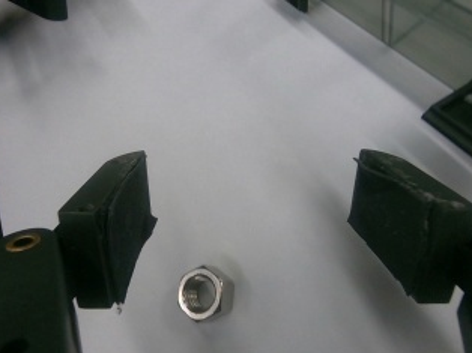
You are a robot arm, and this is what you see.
Can the hand, opened 1 cm, get around the nut @ (x=205, y=290)?
No.
The nut @ (x=205, y=290) — depth?
About 14.1 cm.
